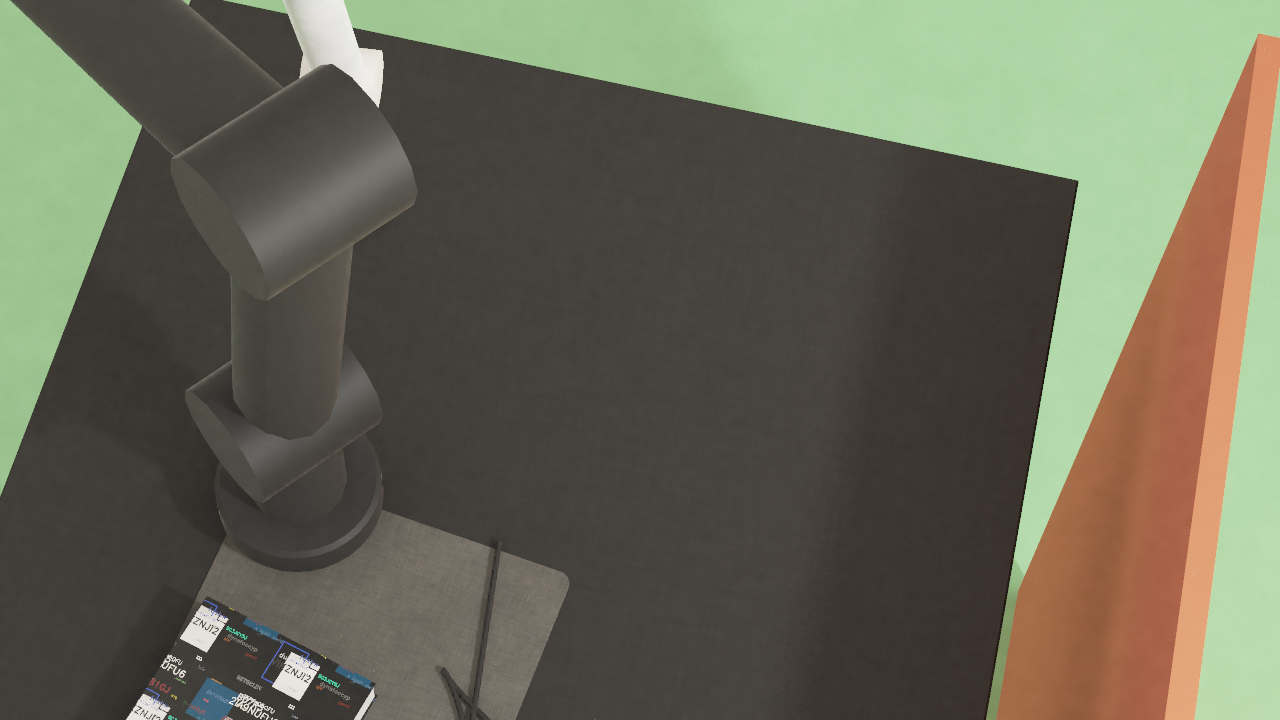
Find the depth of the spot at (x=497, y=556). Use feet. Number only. 7
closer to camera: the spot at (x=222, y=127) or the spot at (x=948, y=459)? spot at (x=222, y=127)
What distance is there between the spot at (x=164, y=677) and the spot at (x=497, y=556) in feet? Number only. 1
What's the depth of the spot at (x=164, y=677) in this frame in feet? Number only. 6
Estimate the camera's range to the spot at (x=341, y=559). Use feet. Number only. 7
